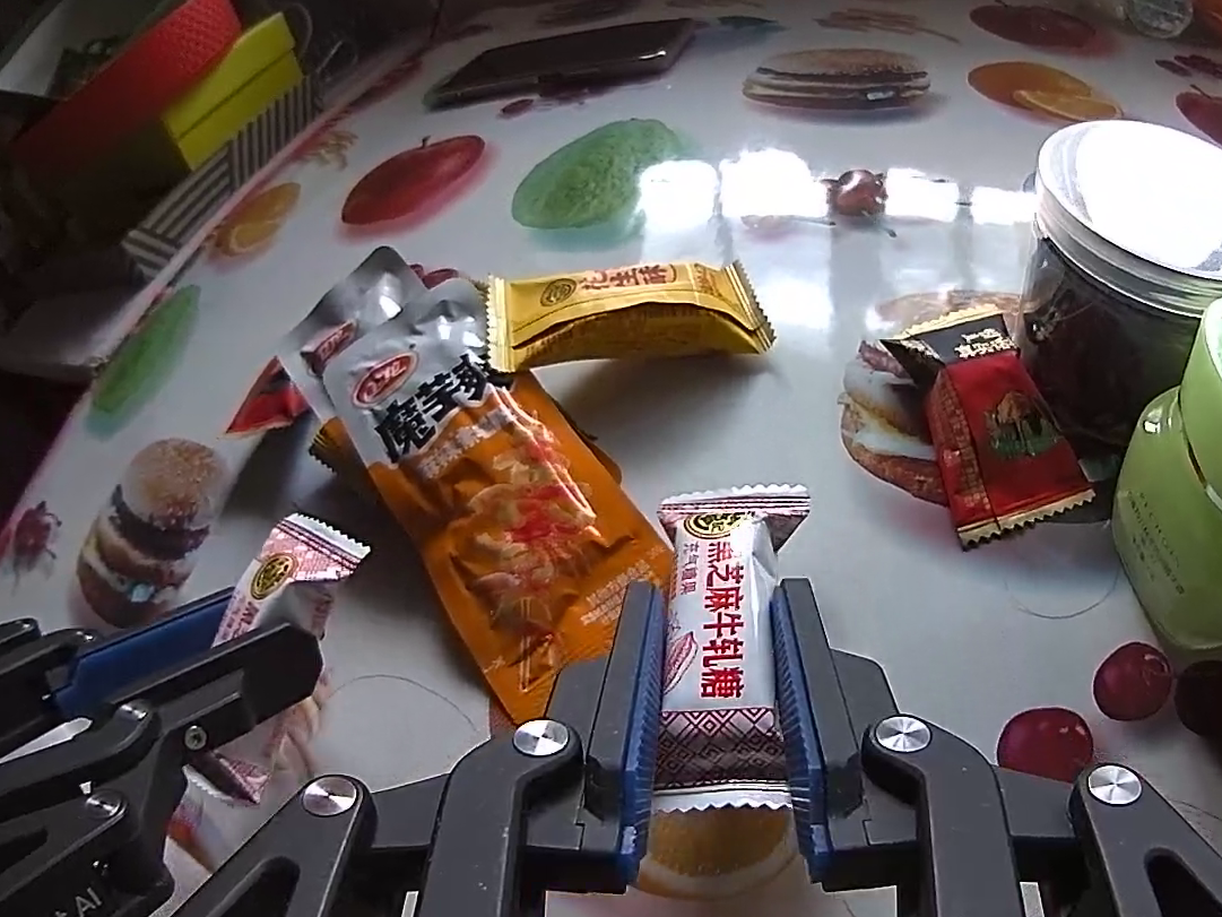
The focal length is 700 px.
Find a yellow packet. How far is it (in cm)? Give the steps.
Location: (640, 308)
Edge pixels: (488, 324), (758, 304)
Size in pixels = sqrt((758 - 488)^2 + (324 - 304)^2) = 271 px
Actual size ≈ 7.9 cm
Depth = focal length * actual size / size in pixels = 700 * 7.9 / 271 = 20.4 cm
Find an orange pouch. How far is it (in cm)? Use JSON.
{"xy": [533, 542], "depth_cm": 16.1}
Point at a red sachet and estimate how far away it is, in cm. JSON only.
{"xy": [1010, 470], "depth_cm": 15.6}
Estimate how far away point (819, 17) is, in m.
0.39
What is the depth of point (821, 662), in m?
0.10
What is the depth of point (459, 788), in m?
0.07
